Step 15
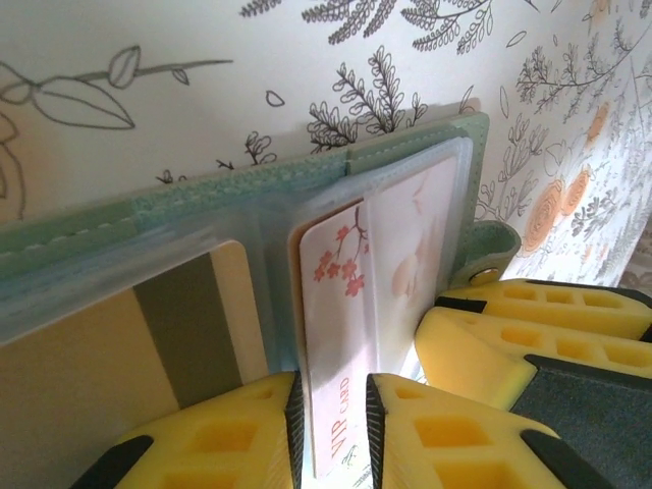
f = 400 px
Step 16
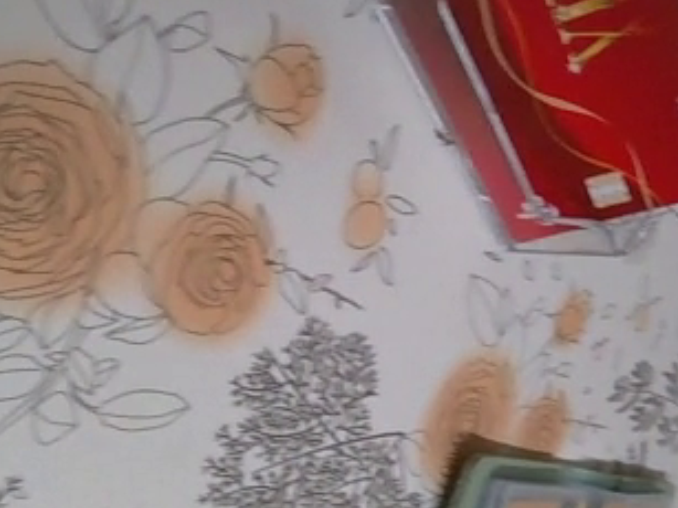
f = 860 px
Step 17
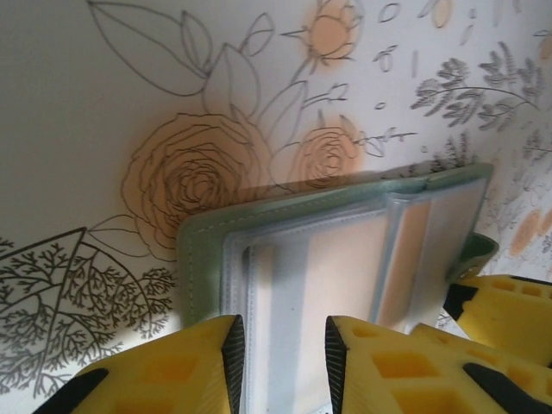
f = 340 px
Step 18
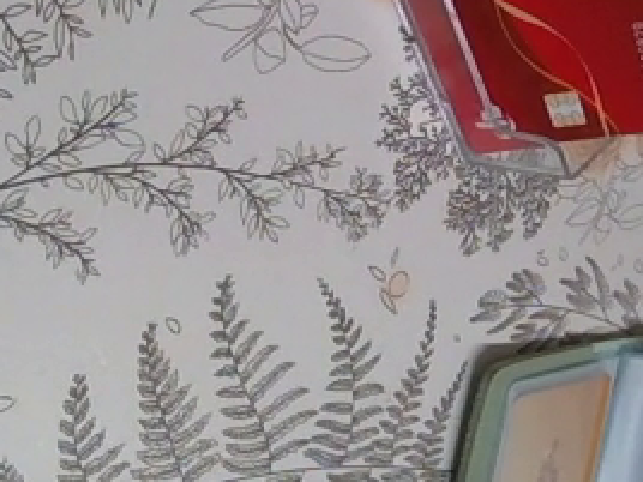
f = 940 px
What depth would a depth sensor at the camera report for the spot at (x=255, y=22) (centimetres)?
19.5
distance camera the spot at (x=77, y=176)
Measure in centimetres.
18.0
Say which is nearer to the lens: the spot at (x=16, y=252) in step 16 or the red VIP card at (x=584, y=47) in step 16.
spot at (x=16, y=252) in step 16
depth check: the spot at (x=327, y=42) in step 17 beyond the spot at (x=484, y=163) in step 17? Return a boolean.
False
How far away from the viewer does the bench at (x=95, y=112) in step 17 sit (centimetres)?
6.8
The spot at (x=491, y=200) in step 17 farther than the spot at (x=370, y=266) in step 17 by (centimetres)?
6.3
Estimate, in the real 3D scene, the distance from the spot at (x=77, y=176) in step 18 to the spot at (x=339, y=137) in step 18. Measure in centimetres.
6.6
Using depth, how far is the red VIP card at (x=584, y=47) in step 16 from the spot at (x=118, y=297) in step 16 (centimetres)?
11.1
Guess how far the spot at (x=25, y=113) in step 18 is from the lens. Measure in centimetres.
16.9
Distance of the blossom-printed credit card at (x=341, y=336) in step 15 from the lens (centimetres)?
9.3
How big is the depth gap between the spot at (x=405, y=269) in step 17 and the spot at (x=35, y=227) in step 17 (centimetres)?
7.5
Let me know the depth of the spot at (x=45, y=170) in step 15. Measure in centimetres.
5.3
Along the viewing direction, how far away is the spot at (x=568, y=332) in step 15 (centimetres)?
10.4
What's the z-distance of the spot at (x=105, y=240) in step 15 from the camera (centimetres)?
5.9
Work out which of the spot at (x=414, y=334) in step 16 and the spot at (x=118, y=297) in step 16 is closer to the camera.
spot at (x=118, y=297) in step 16
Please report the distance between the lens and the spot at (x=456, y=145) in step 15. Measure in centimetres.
10.8
